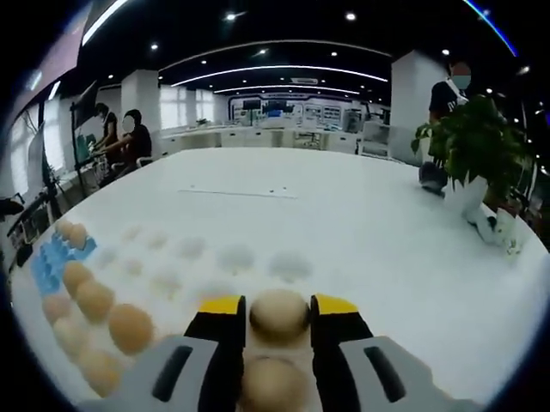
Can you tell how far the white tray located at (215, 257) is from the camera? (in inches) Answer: roughly 7.4 in
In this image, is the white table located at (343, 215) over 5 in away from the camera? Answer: yes
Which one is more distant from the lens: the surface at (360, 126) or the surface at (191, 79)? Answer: the surface at (191, 79)
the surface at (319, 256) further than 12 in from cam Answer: no
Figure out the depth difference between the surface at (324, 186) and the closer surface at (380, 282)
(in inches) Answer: roughly 9.7 in
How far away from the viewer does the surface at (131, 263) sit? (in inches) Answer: roughly 5.7 in
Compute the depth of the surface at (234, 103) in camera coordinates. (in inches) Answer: roughly 222.3 in
